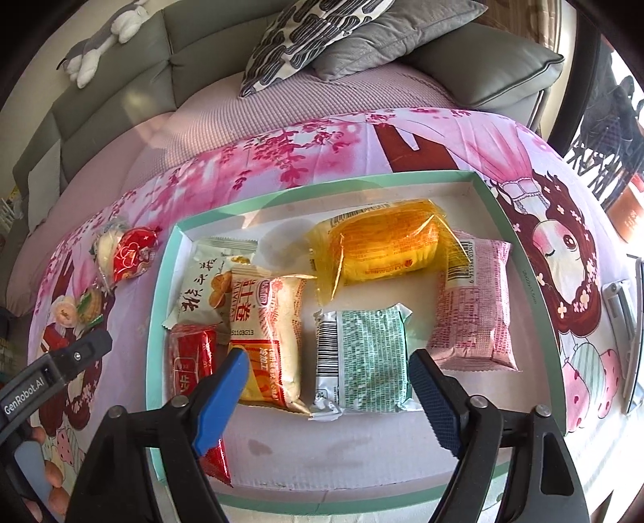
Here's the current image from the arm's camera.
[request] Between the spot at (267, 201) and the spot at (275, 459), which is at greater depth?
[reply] The spot at (267, 201)
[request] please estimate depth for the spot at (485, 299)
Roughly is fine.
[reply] About 12 centimeters
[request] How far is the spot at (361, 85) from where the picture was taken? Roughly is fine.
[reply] About 33 centimeters
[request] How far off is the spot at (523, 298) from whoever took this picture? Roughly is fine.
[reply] About 14 centimeters
